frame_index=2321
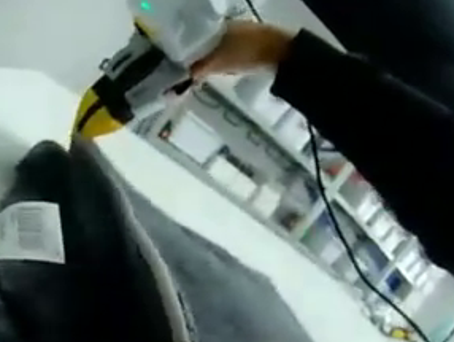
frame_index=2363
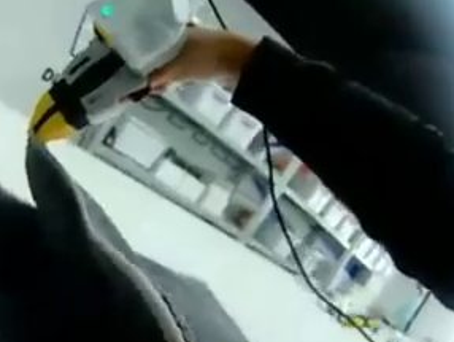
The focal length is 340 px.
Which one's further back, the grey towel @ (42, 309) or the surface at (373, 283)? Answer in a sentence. The farther one is the surface at (373, 283).
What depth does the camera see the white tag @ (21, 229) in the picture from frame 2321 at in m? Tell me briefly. 0.116 m or so.
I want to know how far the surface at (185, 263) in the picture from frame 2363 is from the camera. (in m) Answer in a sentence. That's 0.576 m.
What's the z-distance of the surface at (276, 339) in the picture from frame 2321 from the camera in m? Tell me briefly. About 0.296 m from the camera.
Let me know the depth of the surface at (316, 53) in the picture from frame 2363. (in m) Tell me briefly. Roughly 3.271 m from the viewpoint.
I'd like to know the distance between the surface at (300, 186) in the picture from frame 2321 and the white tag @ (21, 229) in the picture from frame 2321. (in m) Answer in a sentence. The distance is about 3.473 m.
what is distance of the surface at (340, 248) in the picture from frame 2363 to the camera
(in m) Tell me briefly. 4.388 m.
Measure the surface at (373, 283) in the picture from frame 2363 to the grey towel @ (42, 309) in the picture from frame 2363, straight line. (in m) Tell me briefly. Around 5.545 m.
